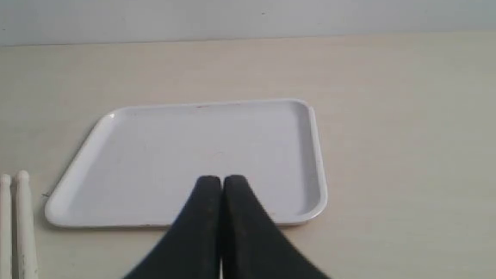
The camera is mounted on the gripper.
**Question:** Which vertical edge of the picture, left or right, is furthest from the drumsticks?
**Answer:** right

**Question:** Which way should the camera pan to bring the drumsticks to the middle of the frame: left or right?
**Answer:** left

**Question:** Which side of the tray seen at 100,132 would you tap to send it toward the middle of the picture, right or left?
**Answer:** left

